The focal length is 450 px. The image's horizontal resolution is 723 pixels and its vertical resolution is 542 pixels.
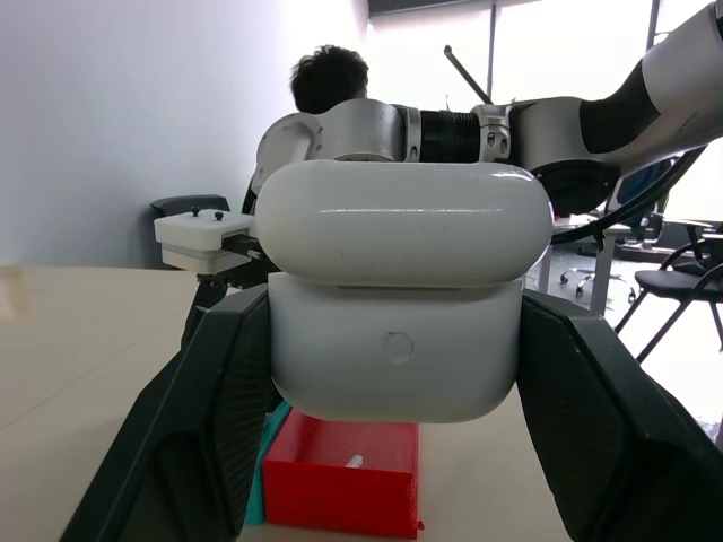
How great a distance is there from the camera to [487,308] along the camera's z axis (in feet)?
0.275

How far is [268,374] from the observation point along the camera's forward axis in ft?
0.289

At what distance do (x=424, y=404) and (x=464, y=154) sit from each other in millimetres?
251

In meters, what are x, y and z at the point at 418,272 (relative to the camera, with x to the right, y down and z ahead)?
(0.010, 0.000, 0.079)

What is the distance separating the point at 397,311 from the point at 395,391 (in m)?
0.016

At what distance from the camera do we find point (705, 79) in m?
0.242

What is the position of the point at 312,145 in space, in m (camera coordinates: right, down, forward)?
(-0.032, -0.086, 0.297)

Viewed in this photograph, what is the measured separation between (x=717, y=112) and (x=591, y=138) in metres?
0.067

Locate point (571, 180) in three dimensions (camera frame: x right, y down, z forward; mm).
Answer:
(147, -66, 307)

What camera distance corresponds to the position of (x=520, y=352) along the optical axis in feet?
0.298

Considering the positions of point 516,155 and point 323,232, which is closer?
point 323,232

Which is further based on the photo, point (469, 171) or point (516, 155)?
point (516, 155)

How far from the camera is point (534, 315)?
0.279ft

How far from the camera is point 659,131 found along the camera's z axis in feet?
0.890

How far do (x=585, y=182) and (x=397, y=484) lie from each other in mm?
236

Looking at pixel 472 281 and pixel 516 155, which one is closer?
pixel 472 281

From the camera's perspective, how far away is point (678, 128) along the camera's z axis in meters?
0.265

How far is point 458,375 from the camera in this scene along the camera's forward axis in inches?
3.36

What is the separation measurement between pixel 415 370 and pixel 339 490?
18.3 cm

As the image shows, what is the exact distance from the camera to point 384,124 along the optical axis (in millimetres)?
287
